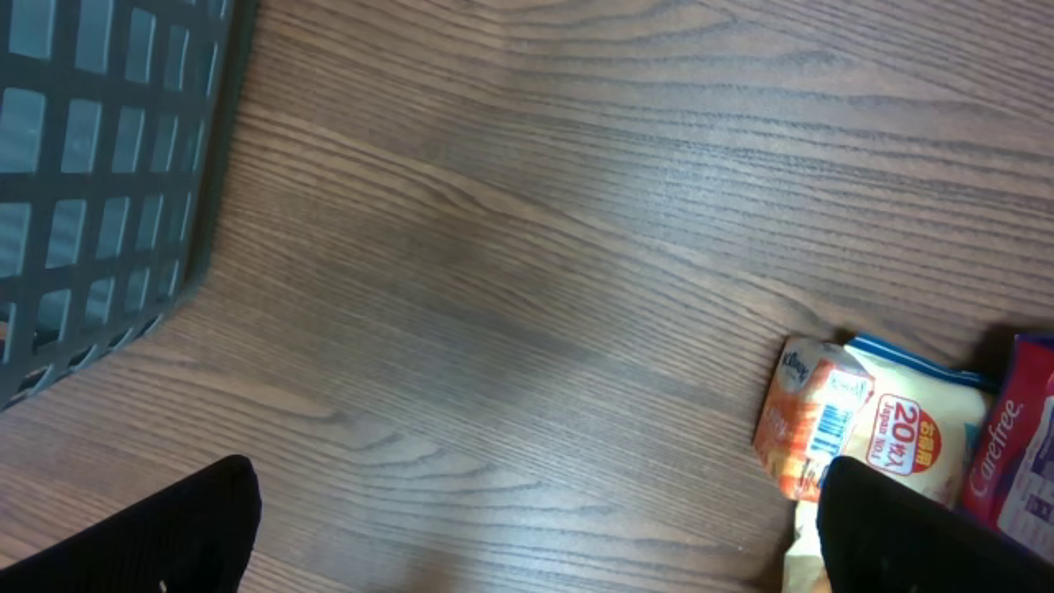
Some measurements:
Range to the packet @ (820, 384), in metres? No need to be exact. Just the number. 0.26
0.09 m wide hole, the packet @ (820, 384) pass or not Yes.
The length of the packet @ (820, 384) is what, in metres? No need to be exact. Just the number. 0.08
